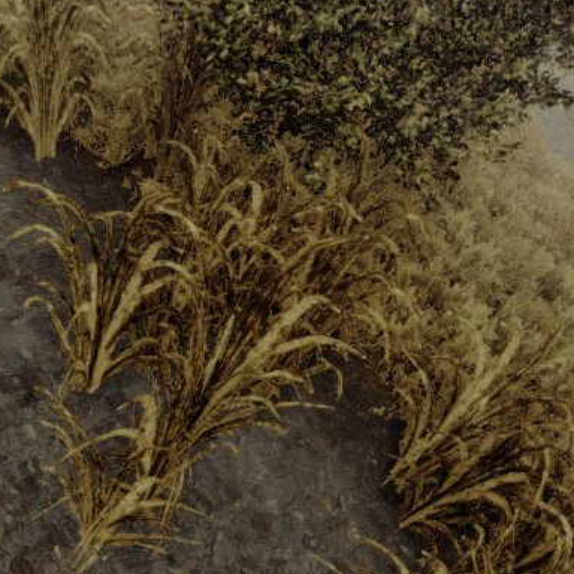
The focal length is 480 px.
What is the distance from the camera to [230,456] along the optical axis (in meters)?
3.32

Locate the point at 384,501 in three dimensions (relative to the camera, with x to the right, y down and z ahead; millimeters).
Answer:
(696, 1470, 3489)

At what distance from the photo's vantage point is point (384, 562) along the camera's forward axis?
3.24 metres

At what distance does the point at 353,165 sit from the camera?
18.3 feet

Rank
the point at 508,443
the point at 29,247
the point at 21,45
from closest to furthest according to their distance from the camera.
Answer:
the point at 508,443 → the point at 21,45 → the point at 29,247

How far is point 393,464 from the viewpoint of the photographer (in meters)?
3.69

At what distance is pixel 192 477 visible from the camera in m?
3.16

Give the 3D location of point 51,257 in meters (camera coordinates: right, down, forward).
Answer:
(-1.78, -0.25, 3.74)

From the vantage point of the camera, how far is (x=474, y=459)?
9.10 ft

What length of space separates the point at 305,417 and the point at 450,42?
10.8ft

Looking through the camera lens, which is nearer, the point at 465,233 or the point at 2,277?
the point at 2,277

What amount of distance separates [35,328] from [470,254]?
418 cm

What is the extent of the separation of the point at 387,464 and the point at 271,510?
3.19 feet

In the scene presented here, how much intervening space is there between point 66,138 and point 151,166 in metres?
0.80

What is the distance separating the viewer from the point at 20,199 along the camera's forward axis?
3973mm

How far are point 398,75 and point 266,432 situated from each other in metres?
3.64

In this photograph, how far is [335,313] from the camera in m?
2.78

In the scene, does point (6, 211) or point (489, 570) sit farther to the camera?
point (6, 211)

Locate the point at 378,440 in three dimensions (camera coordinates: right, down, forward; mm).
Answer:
(716, 1146, 3774)

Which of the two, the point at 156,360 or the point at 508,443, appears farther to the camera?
the point at 156,360

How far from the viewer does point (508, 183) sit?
6.59 m

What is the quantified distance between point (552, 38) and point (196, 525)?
4609 millimetres

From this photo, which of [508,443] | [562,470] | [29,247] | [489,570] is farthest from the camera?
[29,247]
